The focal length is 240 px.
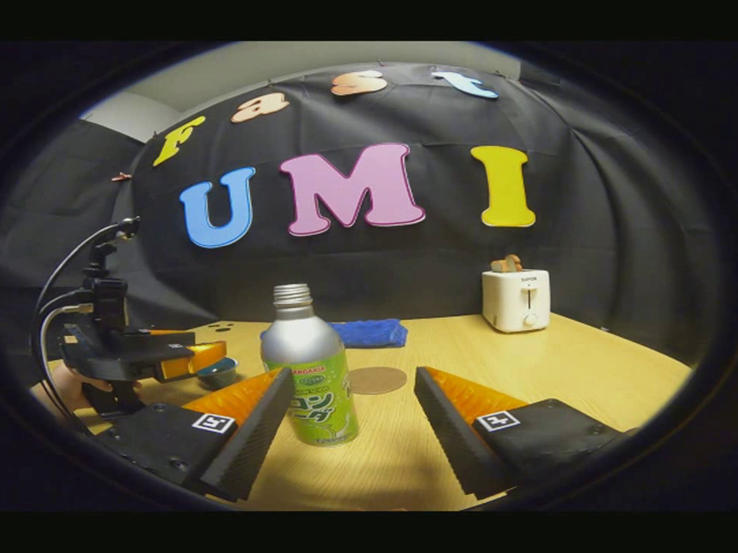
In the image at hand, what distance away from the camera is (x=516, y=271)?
19.46 inches

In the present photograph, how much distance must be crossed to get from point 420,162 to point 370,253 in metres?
0.329

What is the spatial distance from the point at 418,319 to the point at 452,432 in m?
0.609

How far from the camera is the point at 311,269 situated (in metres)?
0.650

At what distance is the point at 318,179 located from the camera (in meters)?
0.571

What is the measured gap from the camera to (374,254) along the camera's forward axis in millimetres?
629

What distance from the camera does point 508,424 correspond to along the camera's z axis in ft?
0.189

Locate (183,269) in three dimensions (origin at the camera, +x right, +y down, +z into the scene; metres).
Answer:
(-0.641, -0.047, 0.609)

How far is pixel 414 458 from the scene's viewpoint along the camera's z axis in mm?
141

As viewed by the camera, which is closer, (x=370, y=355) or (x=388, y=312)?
(x=370, y=355)

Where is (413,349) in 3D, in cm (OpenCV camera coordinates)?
(9.3, 16.5, 44.2)

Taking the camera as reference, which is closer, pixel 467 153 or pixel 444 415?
pixel 444 415

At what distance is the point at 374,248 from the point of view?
624mm

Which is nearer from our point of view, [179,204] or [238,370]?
[238,370]

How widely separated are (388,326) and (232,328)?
1.701 feet

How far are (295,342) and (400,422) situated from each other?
0.168m

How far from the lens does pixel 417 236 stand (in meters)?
0.609
